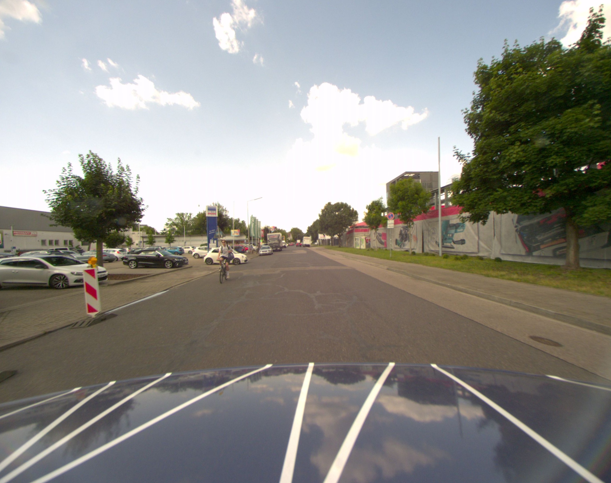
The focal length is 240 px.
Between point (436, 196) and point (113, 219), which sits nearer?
point (113, 219)

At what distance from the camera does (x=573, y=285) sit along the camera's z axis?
7.59 meters

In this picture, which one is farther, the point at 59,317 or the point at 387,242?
the point at 387,242

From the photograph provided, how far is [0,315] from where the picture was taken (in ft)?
23.1

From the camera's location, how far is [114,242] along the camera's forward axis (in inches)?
540

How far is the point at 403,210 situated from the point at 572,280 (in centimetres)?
1250

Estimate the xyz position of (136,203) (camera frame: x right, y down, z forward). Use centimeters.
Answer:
(-981, -221, 1424)

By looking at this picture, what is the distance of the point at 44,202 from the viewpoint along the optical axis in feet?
39.0

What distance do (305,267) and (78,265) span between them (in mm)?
11439

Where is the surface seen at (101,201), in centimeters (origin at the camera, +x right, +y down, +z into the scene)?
(-1048, -206, 1262)

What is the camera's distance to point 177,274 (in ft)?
50.5

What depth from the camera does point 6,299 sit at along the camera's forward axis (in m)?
9.08

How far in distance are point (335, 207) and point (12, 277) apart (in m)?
46.6

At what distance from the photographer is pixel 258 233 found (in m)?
50.7

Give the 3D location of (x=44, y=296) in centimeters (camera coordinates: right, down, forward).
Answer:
(-992, 211, 935)

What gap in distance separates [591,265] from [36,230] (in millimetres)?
94720

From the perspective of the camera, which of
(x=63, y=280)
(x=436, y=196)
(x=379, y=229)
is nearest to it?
(x=63, y=280)

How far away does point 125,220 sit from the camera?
538 inches

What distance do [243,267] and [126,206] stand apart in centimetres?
798

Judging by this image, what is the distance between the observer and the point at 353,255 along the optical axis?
101 ft

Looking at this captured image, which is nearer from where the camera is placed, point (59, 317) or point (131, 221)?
point (59, 317)

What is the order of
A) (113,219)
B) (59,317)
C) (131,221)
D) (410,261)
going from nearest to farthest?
(59,317) < (113,219) < (131,221) < (410,261)

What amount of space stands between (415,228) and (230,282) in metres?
20.8
